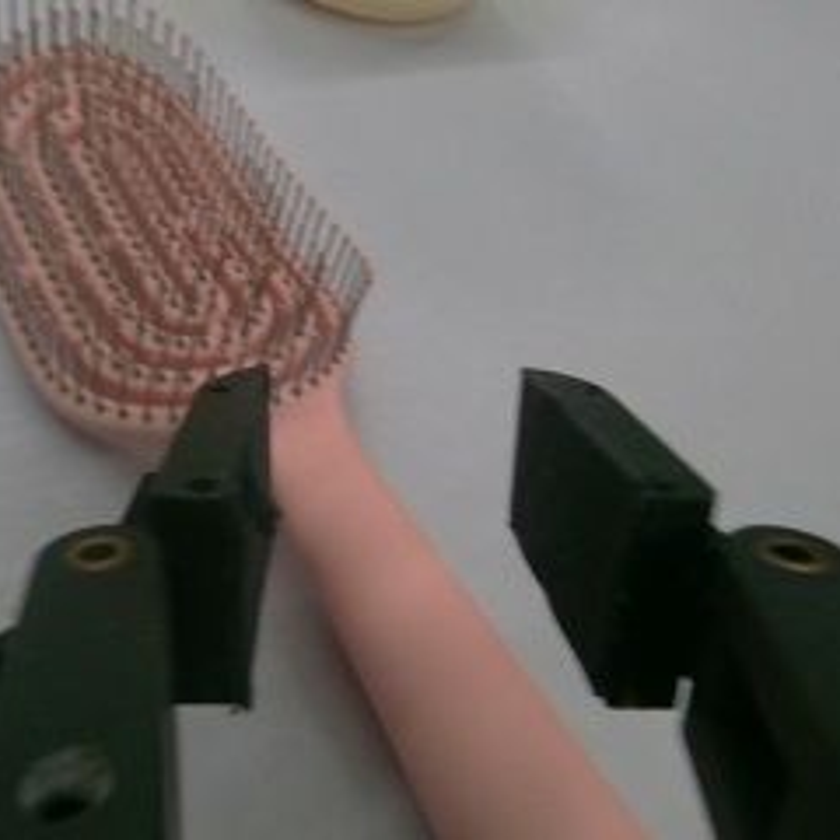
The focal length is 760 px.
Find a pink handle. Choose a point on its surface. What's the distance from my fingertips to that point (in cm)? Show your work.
Where the fingertips would meet: at (386, 434), depth ≈ 11.2 cm
Pink handle: at (400, 593), depth ≈ 14.0 cm
Forward = object depth − fingertip depth = 14.0 − 11.2 = 2.8 cm
Right of the fingertips ≈ 0.5 cm
Down from the fingertips ≈ 3.0 cm
Total distance = √(forward² + right² + down²) = √(2.8² + 0.5² + 3.0²) = 4.1 cm
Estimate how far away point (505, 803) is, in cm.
12.2
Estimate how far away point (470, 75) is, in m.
0.272
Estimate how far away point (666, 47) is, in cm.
31.6
